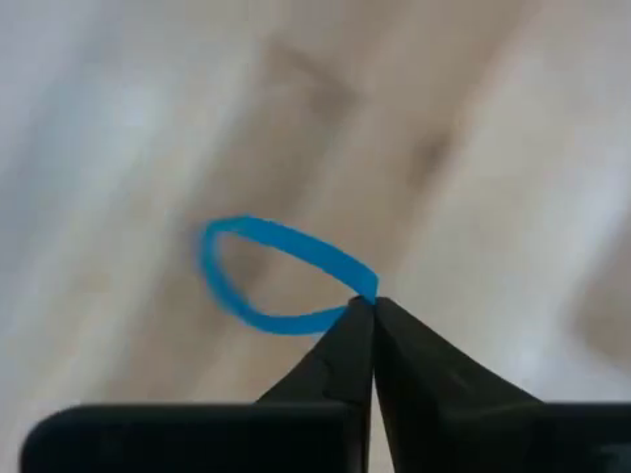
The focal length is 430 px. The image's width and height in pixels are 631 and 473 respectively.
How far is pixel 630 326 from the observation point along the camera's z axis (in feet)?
0.655

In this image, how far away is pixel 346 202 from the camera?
158mm

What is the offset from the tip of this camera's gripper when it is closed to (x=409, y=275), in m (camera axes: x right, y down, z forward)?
(0.022, -0.005, 0.059)

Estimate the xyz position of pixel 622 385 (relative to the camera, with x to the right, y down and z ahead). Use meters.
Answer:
(0.153, 0.075, 0.203)

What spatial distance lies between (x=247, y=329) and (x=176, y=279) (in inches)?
1.20

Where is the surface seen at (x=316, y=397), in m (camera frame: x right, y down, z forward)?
(0.000, 0.022, 0.059)

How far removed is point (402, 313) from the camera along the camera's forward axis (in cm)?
9.4

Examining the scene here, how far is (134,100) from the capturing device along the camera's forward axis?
137 millimetres

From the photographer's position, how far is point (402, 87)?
15.8 cm

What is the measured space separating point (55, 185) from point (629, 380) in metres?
0.262

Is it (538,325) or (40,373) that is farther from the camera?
(538,325)

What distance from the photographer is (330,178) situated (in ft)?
0.510

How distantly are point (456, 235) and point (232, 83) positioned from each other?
0.103 metres

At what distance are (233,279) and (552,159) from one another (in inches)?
5.60

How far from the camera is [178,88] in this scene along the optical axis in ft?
0.459

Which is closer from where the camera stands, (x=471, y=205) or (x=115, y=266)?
(x=115, y=266)

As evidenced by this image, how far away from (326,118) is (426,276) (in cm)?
7.3

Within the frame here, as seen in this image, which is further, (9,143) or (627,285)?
(627,285)

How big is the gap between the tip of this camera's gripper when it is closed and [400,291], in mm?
61

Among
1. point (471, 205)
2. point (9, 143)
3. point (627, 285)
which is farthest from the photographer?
point (627, 285)

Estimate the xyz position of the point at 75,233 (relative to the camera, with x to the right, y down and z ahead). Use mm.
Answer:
(-76, -1, 137)

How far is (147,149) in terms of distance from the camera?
14.0 centimetres

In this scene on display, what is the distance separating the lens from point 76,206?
0.448 feet

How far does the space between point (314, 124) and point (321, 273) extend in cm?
5.4

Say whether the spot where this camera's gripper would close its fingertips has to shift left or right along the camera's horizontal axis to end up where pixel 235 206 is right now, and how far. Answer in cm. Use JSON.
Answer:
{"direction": "left", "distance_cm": 4.2}

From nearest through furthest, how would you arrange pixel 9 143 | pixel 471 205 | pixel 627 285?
pixel 9 143 < pixel 471 205 < pixel 627 285

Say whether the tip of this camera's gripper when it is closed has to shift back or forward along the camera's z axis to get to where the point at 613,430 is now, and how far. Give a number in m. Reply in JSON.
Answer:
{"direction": "back", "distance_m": 0.075}
